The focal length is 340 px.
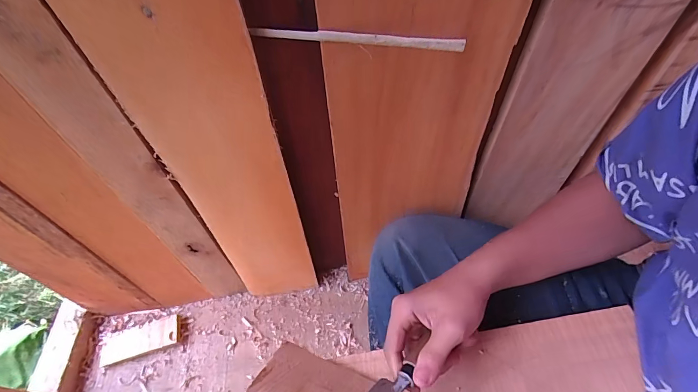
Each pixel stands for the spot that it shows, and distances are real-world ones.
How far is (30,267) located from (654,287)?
0.73 metres

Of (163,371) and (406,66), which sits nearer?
(406,66)

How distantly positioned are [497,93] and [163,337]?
58.4cm

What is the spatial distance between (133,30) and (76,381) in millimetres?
542

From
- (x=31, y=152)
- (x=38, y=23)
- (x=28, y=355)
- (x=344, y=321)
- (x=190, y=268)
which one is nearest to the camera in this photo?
(x=38, y=23)

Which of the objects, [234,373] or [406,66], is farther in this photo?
[234,373]

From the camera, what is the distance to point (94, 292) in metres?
0.52

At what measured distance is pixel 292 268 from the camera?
53.6 cm

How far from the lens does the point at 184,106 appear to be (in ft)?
0.97

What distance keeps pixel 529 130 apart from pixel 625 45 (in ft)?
0.36

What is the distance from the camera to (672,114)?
26.7 cm

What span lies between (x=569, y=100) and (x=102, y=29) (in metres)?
0.42

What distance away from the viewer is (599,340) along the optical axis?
1.135 ft

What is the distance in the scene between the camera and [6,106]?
274 mm

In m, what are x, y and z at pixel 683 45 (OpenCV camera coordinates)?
(0.319, -0.144, 0.328)

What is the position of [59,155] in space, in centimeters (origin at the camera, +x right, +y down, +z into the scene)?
(-26.8, -3.8, 31.8)

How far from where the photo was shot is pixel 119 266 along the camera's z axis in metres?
0.47

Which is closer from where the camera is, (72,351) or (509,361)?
(509,361)

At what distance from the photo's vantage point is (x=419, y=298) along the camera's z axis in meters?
0.32

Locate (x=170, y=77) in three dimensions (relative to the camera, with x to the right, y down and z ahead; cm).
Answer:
(-14.2, -9.5, 27.4)

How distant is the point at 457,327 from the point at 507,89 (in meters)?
0.23

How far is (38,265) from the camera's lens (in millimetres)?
441

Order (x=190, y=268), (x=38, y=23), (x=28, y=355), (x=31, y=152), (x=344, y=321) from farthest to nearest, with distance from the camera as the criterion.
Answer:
(x=28, y=355)
(x=344, y=321)
(x=190, y=268)
(x=31, y=152)
(x=38, y=23)
